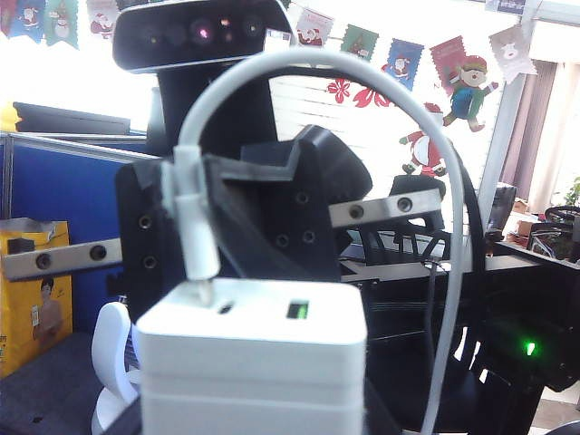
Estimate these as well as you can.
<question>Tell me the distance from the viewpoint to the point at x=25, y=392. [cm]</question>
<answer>62 cm</answer>
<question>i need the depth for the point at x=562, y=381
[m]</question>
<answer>0.35 m</answer>
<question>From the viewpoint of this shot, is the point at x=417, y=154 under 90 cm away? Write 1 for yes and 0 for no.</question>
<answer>0</answer>
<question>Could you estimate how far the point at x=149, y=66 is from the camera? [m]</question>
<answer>0.18 m</answer>
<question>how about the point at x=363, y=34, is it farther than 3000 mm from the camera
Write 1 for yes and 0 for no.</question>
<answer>0</answer>
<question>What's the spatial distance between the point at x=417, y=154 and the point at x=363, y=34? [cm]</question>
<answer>52 cm</answer>
